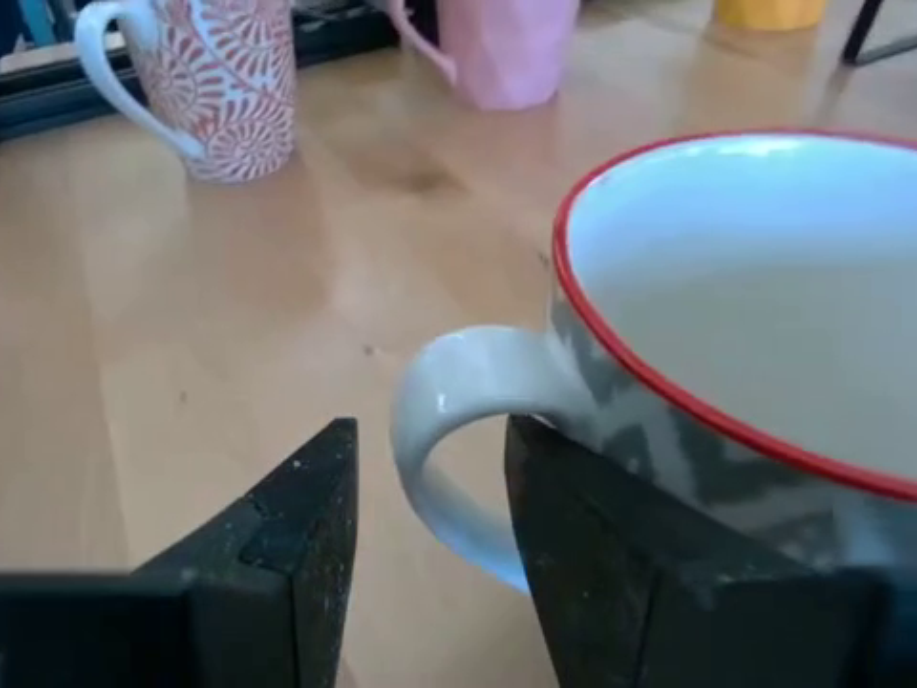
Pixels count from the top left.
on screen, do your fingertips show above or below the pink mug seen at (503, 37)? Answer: below
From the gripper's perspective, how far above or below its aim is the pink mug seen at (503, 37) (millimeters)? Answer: up 95
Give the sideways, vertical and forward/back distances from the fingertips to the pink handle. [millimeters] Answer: right 28, up 85, forward 309
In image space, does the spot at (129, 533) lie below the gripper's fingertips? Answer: yes
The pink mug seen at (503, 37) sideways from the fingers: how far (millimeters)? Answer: right 61
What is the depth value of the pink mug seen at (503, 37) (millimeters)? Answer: 344
